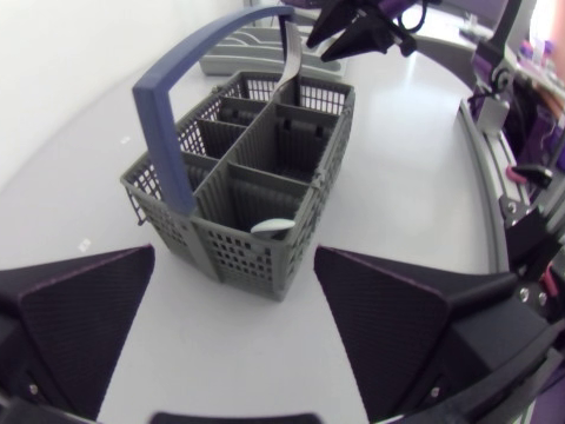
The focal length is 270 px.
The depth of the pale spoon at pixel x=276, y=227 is 14.7 cm.
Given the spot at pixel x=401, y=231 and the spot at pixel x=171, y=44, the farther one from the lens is the spot at pixel x=171, y=44.
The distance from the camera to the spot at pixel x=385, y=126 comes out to 42.2 cm.
